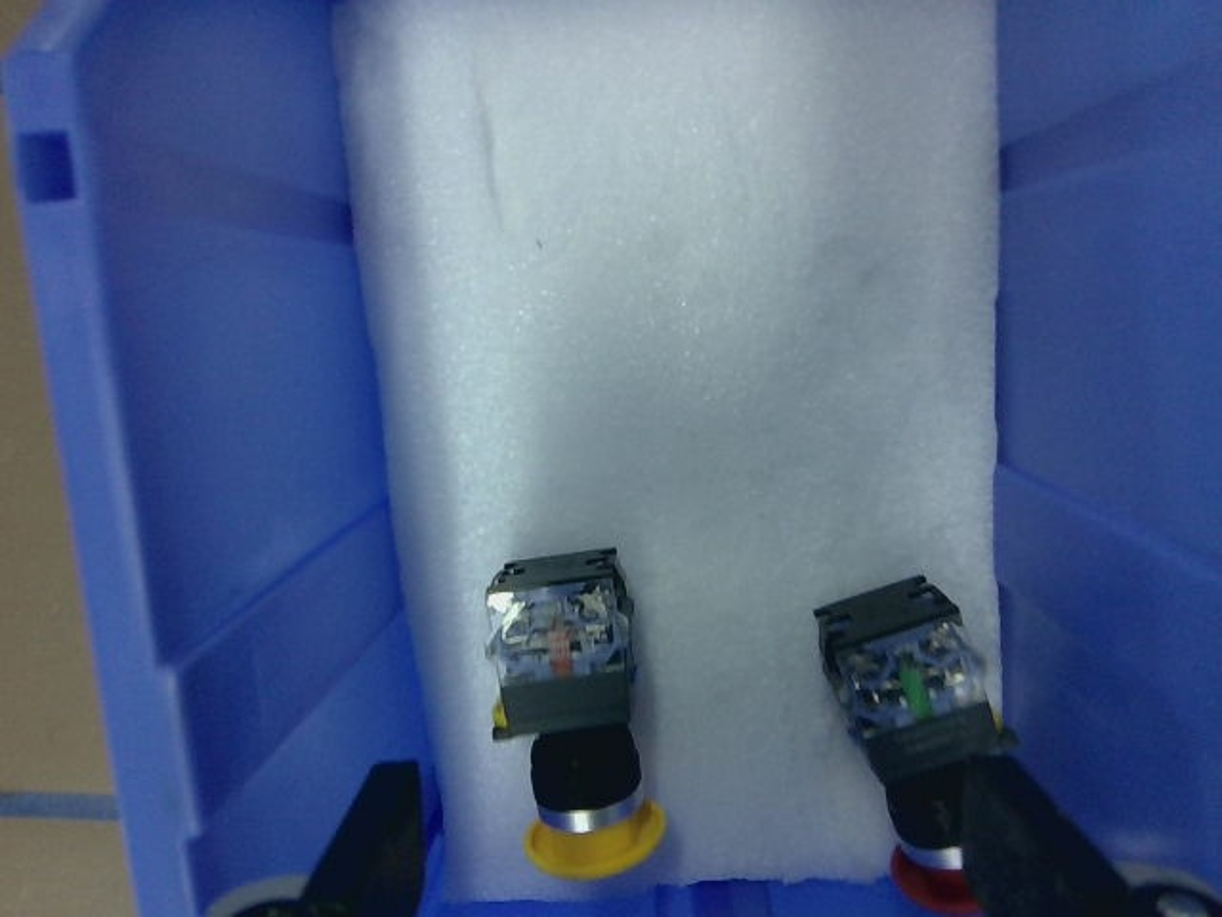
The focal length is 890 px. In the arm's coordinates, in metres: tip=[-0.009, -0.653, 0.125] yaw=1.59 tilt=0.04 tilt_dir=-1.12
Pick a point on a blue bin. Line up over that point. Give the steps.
Blue bin: at (176, 132)
Spot straight below the gripper: (673, 626)
Gap right in the image ≈ -0.093 m
Gap up in the image ≈ 0.120 m
Image right, in the arm's axes = (cos(yaw), sin(yaw)) = (cos(1.59), sin(1.59)) = (-0.019, 1.000)
Image up, in the arm's axes = (-sin(yaw), cos(yaw)) = (-1.000, -0.019)
Move = gap right × image right + gap up × image up = -0.093 × (-0.019, 1.000) + 0.120 × (-1.000, -0.019) = (-0.118, -0.095) m
Target = tip + move = (-0.009, -0.653) + (-0.118, -0.095) = (-0.127, -0.748) m
Length of the move = √((-0.118)² + (-0.095)²) = 0.151 m
Lined up to begin with (within 0.02 m)? 0.151 ≥ 0.02, so no
